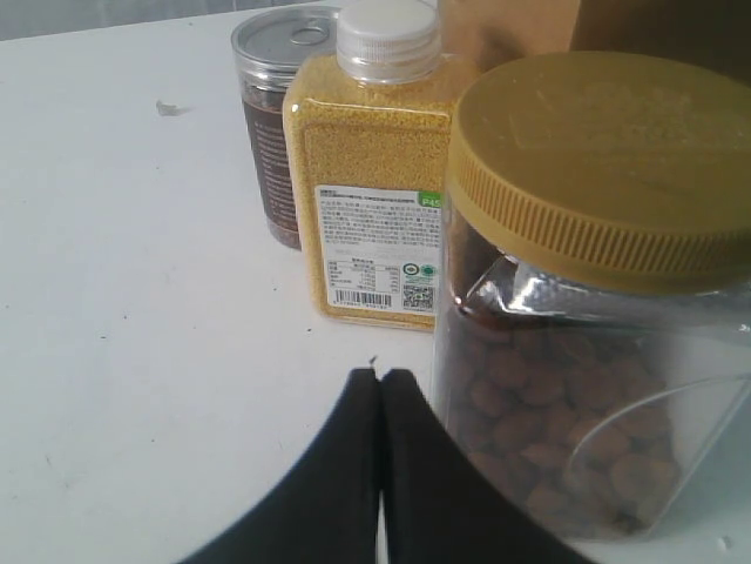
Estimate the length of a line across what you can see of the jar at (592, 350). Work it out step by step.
Actual span ≈ 17.5 cm
Endpoints: (581, 536), (612, 53)
Apparent span = √((612 - 581)² + (536 - 53)²) = 484 px
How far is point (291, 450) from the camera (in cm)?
25.5
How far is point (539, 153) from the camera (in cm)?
14.3
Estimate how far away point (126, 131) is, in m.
0.473
